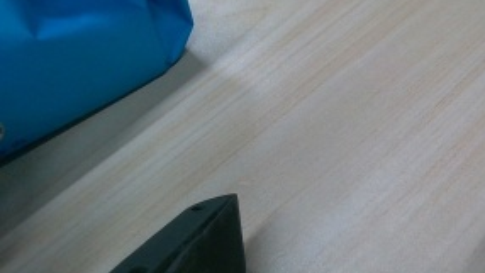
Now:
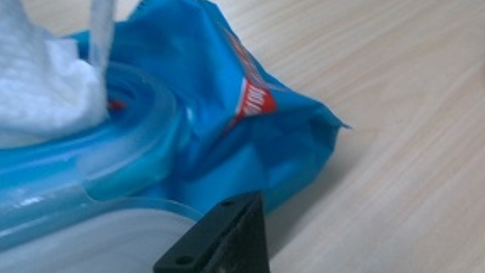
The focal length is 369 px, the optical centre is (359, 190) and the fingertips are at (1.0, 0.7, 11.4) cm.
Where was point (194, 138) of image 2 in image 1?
out of view
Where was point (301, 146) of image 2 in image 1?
[121, 4]
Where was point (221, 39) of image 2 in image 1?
out of view
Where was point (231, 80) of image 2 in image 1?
out of view
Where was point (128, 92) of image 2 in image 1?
out of view
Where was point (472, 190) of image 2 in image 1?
[390, 67]
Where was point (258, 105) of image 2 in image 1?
out of view
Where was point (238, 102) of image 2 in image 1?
out of view
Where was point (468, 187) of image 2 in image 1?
[386, 64]
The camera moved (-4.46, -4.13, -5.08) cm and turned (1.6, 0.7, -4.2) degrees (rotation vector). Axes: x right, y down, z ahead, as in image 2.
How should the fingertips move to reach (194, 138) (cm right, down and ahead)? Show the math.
Match in image 1: out of view, so can't triangulate
Depth by eye ≈ 12.6 cm
Right of the camera = (x − centre x) × depth ÷ focal length = (194 − 359) × 12.6 ÷ 369 = -5.6 cm
Down from the camera = (y − centre y) × depth ÷ focal length = (138 − 190) × 12.6 ÷ 369 = -1.8 cm
Offset = (right, down, depth) − fingertips = (-5.6, -1.8, 12.6) − (1.0, 0.7, 11.4) = (-6.6, -2.5, 1.2) cm
If I closed now, would that point be between the fingertips? no
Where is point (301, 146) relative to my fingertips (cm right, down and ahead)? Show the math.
Match in image 1: (121, 4)
Lens distortion: small
Corrected for the turn = (121, 4) rotated by (-1.6, -0.7, 4.2) degrees = (132, -2)
Shift in x = 132 − 301 = -169 px
Pixels from centre = 132 − 359 = -227 px
Depth = (focal length × move right − pixels from centre × move ahead) ÷ shift = (369 × (-4.46) − (-227) × (-5.08)) ÷ (-169) = (-1645.74 − 1153.16) ÷ (-169) = -2798.9 ÷ (-169) = 16.6 cm
Right of the camera = (x − centre x) × depth ÷ focal length = (301 − 359) × 16.6 ÷ 369 = -2.6 cm
Down from the camera = (y − centre y) × depth ÷ focal length = (146 − 190) × 16.6 ÷ 369 = -2.0 cm
Offset = (right, down, depth) − fingertips = (-2.6, -2.0, 16.6) − (1.0, 0.7, 11.4) = (-3.6, -2.7, 5.2) cm
If I closed now, would that point be between the fingertips? no
